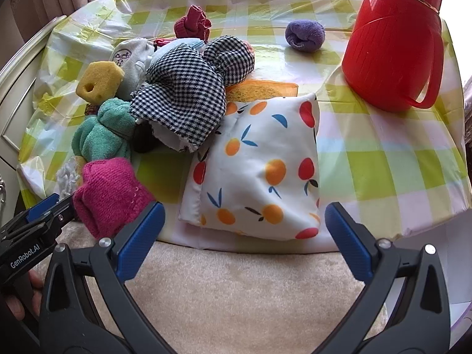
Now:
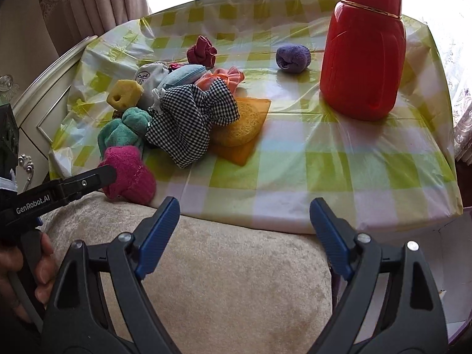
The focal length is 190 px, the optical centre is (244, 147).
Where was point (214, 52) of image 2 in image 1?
[208, 24]
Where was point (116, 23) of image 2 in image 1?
[88, 0]
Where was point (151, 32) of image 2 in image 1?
[128, 7]
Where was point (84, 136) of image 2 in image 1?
[54, 139]
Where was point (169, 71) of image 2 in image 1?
[154, 48]
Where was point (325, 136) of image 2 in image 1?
[361, 130]
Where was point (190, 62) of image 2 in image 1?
[178, 36]
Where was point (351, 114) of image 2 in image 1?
[381, 105]
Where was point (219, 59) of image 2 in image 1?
[213, 33]
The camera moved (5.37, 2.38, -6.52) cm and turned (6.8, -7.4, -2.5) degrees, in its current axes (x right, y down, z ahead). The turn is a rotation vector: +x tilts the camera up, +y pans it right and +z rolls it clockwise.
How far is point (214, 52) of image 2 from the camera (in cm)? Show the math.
Match in image 1: (208, 24)
Lens distortion: too large to triangulate
Depth by eye ~ 41.6 cm
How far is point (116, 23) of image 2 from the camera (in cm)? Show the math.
Match in image 1: (88, 0)
Lens distortion: too large to triangulate
Depth by eye ~ 43.4 cm
